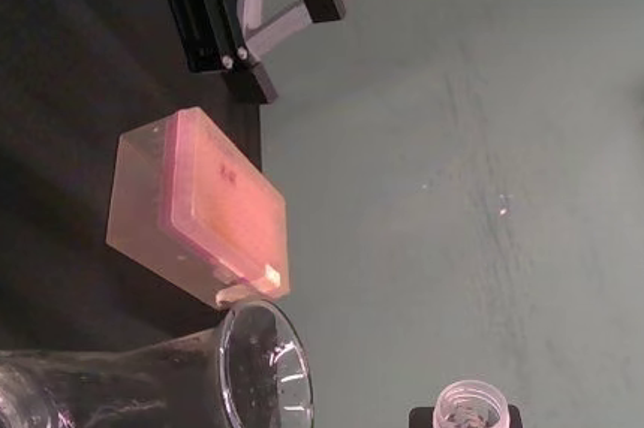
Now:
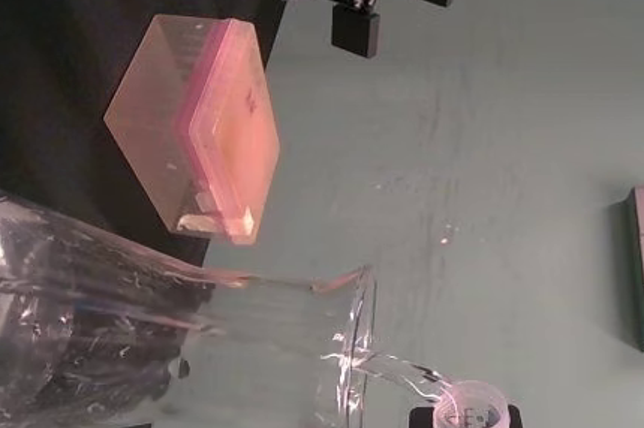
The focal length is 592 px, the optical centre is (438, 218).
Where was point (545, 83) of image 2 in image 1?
[544, 20]
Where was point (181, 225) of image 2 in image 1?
[221, 301]
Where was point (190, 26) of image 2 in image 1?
[150, 132]
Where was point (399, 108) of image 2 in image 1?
[415, 107]
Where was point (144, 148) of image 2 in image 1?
[151, 252]
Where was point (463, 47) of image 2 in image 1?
[453, 23]
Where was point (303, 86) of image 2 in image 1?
[324, 124]
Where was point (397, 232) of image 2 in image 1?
[457, 221]
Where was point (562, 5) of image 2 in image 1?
out of view
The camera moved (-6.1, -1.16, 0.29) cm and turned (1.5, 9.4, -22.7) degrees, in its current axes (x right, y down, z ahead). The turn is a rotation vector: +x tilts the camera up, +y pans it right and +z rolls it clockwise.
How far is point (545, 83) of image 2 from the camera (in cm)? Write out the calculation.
Match in image 1: (544, 20)
Lens distortion: small
Without the rotation = (544, 20) rotated by (-1.5, -9.4, 22.7) degrees = (510, 77)
Parallax in x = 510 − 545 = -35 px
Pixels from centre = 510 − 438 = 72 px
Depth = (focal length × move right − pixels from centre × move ahead) ÷ parallax = (592 × (-6.1) − 72 × 0.29) ÷ (-35) = (-3611.2 − 20.88) ÷ (-35) = -3632.08 ÷ (-35) = 103.8 cm
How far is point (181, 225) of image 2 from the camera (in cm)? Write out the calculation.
Match in image 1: (221, 301)
Lens distortion: small
Without the rotation = (221, 301) rotated by (-1.5, -9.4, 22.7) degrees = (84, 206)
Parallax in x = 84 − 181 = -97 px
Pixels from centre = 84 − 438 = -354 px
Depth = (focal length × move right − pixels from centre × move ahead) ÷ parallax = (592 × (-6.1) − (-354) × 0.29) ÷ (-97) = (-3611.2 − (-102.66)) ÷ (-97) = -3508.54 ÷ (-97) = 36.2 cm
